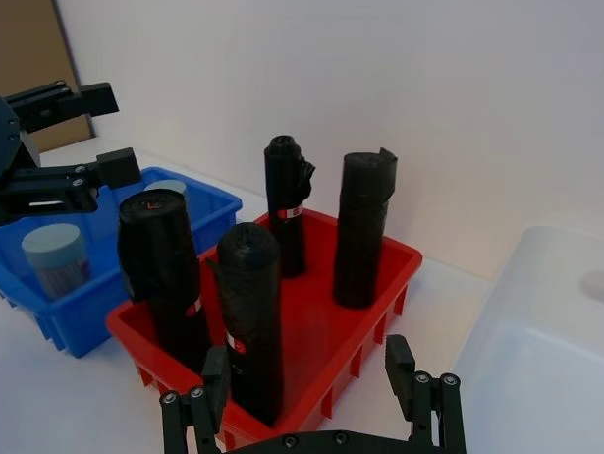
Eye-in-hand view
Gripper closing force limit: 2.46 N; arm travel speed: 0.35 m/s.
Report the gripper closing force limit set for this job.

The gripper closing force limit is 2.46 N.

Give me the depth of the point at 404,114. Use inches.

The camera sees the point at 404,114 at a depth of 17.0 inches.

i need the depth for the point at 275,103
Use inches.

Seen from the camera, the point at 275,103 lies at a depth of 20.9 inches.

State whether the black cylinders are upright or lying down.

The black cylinders are standing upright.

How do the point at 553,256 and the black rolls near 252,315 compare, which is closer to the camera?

Looking at the point at 553,256 and the black rolls near 252,315, what sits nearer the lens is the black rolls near 252,315.

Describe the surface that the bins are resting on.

A white tabletop

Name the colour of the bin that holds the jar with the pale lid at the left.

Blue

